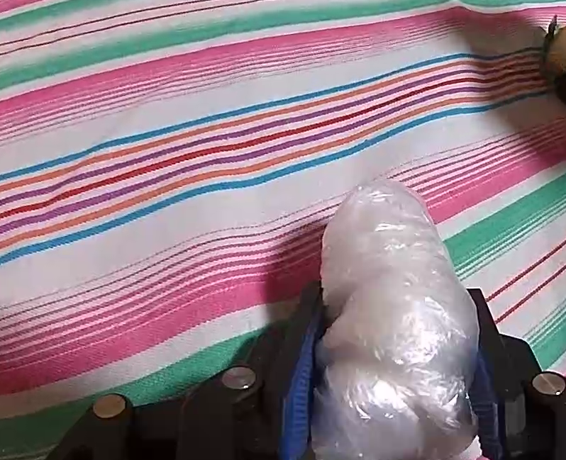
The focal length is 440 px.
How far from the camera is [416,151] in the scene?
166 mm

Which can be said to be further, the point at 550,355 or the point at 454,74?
the point at 454,74

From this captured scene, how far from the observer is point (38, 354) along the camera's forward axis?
0.365 feet

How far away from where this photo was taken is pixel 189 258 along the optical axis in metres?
0.133

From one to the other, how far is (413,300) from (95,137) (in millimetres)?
125

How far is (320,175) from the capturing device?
15.5cm

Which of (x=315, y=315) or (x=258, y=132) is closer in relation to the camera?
(x=315, y=315)

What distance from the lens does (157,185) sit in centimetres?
14.4

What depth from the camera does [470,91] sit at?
0.190m

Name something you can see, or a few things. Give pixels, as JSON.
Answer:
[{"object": "crumpled clear plastic bag", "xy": [392, 327]}]

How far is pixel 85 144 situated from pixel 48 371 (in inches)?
3.15

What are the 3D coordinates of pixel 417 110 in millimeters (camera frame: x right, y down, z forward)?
(58, -52, 178)

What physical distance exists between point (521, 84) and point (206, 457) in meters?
0.227

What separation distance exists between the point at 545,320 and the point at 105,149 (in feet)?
0.557

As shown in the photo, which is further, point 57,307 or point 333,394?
point 57,307

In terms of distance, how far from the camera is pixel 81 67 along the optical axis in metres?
0.165

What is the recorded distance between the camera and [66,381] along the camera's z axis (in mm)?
110

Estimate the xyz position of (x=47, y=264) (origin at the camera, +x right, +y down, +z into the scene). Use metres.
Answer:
(-0.076, 0.013, 0.125)
